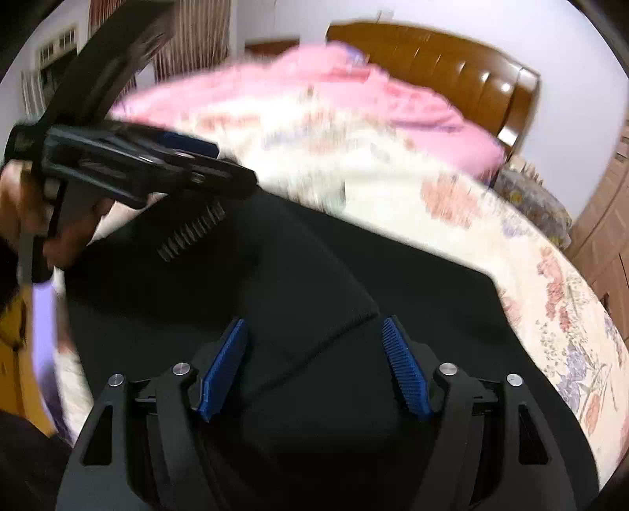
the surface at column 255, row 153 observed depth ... 319 millimetres.
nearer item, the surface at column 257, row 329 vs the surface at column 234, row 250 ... The surface at column 257, row 329.
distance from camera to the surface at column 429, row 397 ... 62 millimetres.
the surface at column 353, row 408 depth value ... 102 millimetres.
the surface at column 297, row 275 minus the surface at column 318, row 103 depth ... -372 millimetres.
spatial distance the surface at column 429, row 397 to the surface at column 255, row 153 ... 346 millimetres.
